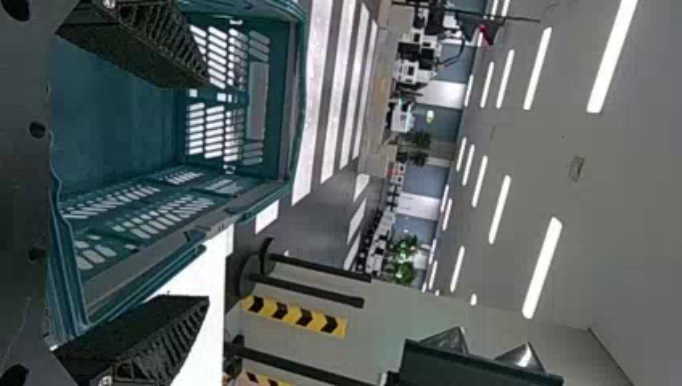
depth from camera for the spot at (x=308, y=349)
Answer in m.
2.56
How much further from the lens than the spot at (x=290, y=262) is the spot at (x=407, y=251)? Answer in m.
8.04
Depth to the spot at (x=457, y=291), please. Answer in m.
8.21
please estimate depth for the spot at (x=394, y=108)
Answer in m.
8.72
What's the distance to the spot at (x=356, y=264) from the camera position? Answer in m.
9.08
Please tell me the depth of the spot at (x=269, y=325) as seen from the camera. Answer in m.
2.59
